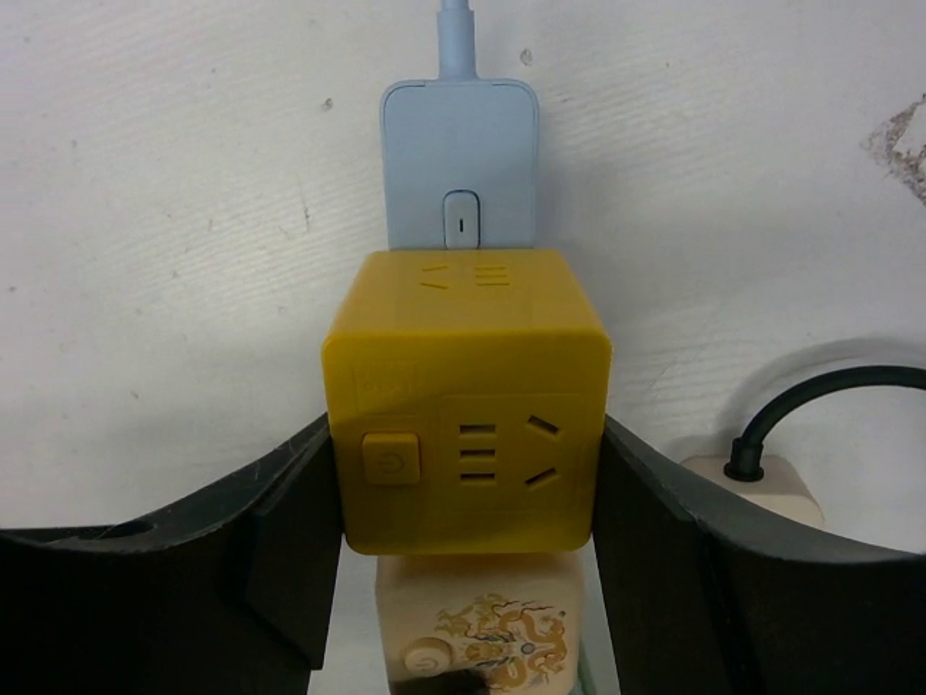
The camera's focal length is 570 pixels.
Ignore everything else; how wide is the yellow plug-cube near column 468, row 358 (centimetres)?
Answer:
5.7 cm
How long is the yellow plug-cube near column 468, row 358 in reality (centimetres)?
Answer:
8.1 cm
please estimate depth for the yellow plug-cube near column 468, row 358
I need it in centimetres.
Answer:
11.5 cm
